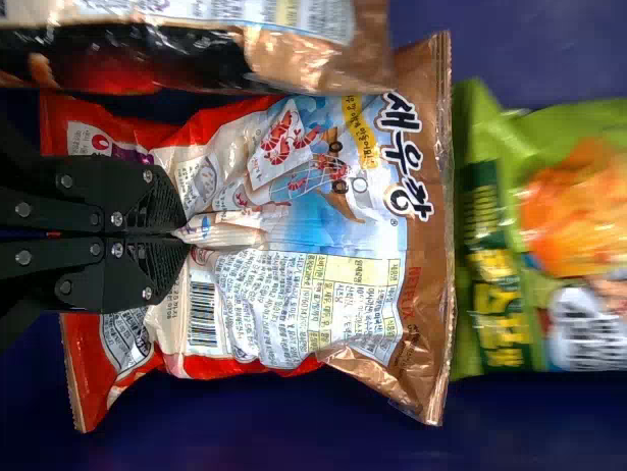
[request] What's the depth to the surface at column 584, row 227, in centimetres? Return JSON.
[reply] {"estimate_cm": 18.6}
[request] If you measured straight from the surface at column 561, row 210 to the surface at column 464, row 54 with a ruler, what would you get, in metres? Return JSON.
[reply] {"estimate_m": 0.108}
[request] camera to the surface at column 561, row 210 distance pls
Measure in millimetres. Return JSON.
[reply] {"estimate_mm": 188}
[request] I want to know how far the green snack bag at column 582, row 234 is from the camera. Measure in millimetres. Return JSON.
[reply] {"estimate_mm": 186}
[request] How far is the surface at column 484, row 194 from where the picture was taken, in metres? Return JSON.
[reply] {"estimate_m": 0.195}
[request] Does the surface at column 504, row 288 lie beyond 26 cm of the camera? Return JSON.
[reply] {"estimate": false}
